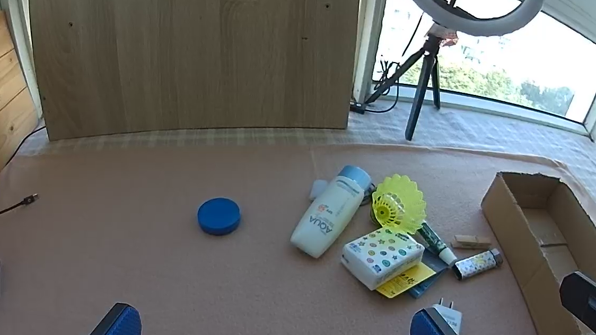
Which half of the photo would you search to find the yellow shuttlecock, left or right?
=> right
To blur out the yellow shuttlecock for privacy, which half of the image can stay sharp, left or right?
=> left
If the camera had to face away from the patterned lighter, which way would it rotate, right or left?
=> left
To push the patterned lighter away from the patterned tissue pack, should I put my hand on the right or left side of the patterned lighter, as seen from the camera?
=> left
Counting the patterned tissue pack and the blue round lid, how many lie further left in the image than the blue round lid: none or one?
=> none
